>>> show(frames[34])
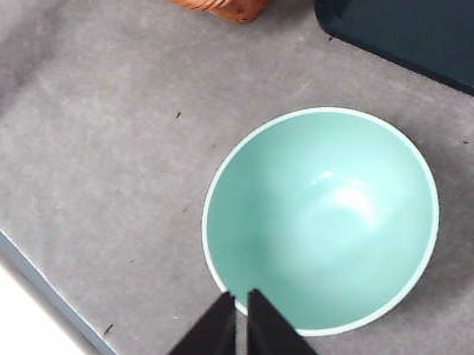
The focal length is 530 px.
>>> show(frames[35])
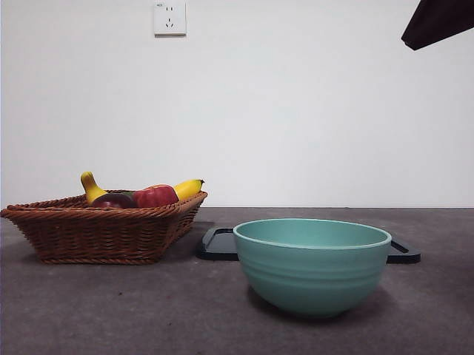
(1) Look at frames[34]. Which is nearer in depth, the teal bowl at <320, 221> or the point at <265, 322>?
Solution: the point at <265, 322>
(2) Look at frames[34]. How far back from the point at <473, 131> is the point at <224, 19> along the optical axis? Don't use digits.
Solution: four inches
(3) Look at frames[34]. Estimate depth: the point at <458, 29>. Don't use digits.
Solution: thirteen inches
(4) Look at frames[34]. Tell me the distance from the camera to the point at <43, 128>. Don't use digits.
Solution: seventeen inches
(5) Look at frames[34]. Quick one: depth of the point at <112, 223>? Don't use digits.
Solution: fifteen inches
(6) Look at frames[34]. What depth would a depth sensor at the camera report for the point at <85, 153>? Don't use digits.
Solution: sixteen inches
